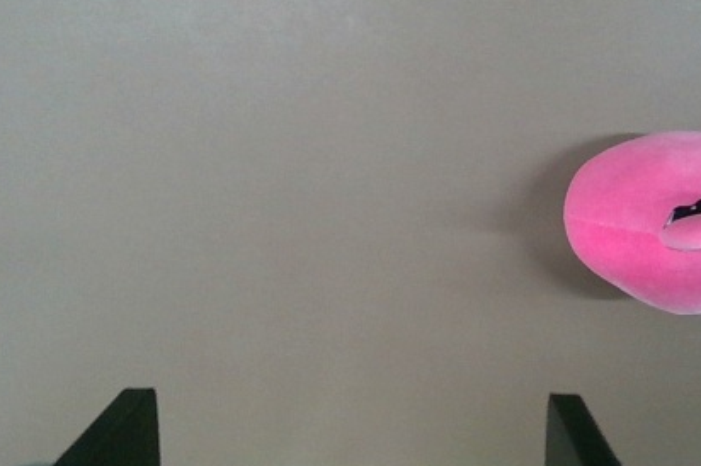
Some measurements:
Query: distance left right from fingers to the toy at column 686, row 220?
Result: 20.2 cm right
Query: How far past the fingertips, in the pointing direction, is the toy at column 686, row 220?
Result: 27.2 cm
